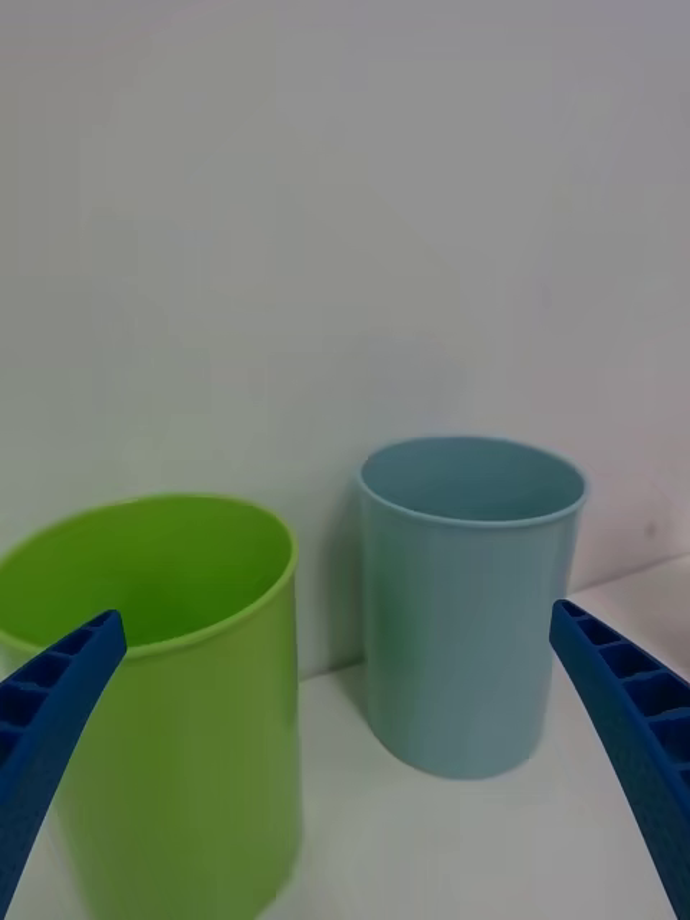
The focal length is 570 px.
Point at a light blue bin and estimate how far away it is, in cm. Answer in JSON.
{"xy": [469, 633], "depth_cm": 37.6}
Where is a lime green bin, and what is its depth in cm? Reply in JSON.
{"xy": [173, 719], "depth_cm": 26.0}
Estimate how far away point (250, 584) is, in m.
0.381
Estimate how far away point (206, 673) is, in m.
0.258
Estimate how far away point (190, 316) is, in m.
0.383
